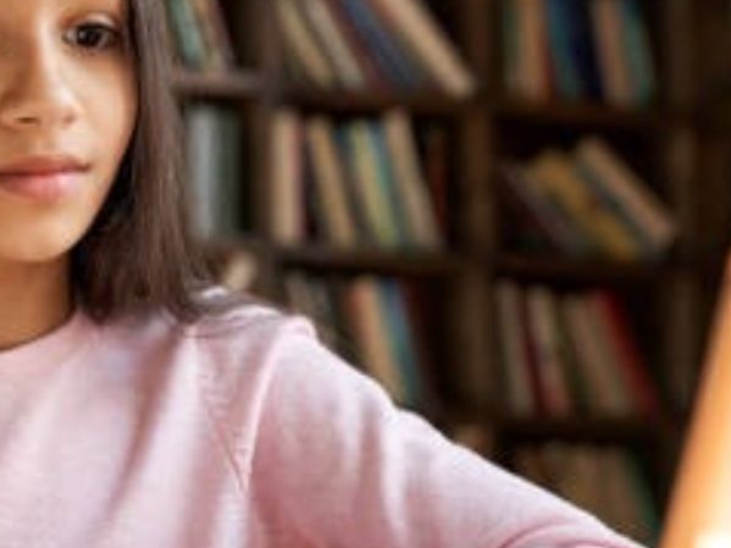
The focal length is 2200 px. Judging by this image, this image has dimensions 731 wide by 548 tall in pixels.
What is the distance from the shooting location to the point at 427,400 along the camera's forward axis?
4.14m

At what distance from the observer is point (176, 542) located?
4.05 feet

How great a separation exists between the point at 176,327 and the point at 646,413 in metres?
3.14

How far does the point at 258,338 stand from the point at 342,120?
300 cm

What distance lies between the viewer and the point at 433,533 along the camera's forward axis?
1.10m

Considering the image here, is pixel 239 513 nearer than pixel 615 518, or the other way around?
pixel 239 513

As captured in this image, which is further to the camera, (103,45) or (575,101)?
(575,101)

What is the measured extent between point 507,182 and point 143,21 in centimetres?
317

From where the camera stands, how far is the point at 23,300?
1268mm

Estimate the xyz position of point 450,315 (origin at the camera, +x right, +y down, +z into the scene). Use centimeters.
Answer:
(17, 8, 429)

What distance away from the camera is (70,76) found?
3.75ft

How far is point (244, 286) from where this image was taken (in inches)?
155

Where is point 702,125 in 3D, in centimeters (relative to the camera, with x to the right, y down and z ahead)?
(67, -30, 445)

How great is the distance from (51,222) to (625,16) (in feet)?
11.3

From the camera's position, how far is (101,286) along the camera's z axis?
1.29 metres

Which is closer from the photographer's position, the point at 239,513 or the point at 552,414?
the point at 239,513

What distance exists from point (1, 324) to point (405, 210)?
2.92 meters

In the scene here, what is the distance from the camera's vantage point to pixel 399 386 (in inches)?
163

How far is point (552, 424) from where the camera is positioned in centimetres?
425

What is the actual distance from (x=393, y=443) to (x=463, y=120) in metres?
3.14

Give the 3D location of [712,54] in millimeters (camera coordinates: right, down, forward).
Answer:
(697, -442, 4483)
